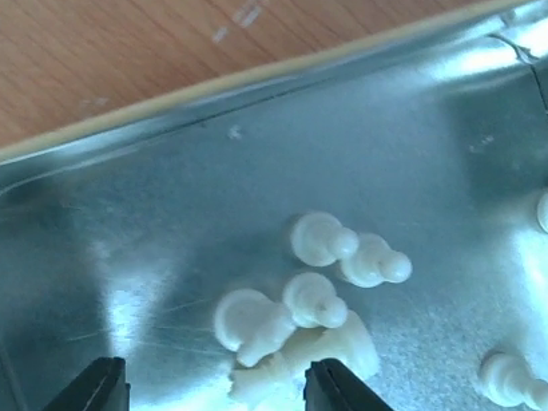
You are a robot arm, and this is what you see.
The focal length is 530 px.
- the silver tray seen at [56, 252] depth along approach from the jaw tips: 5.4cm
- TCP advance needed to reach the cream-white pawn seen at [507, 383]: 4.8cm
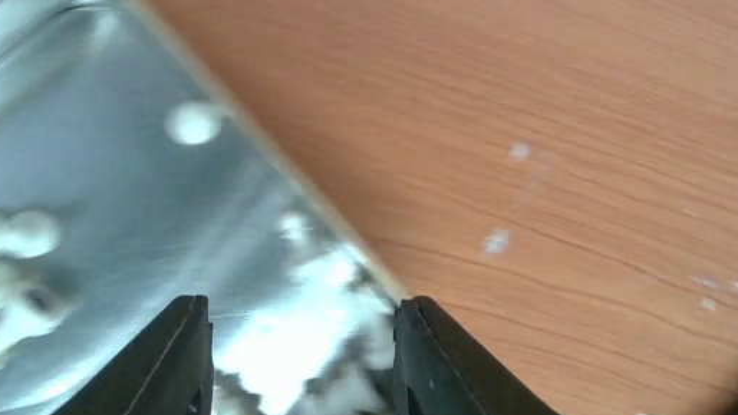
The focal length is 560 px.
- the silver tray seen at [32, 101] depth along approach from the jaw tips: 11.2cm
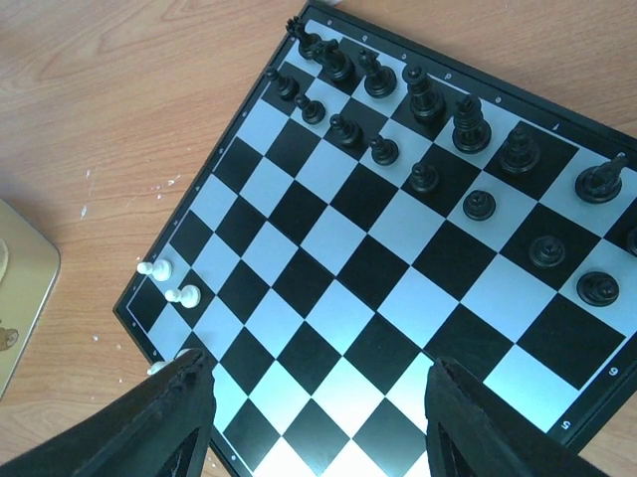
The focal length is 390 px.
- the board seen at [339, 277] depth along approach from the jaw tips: 12.3cm
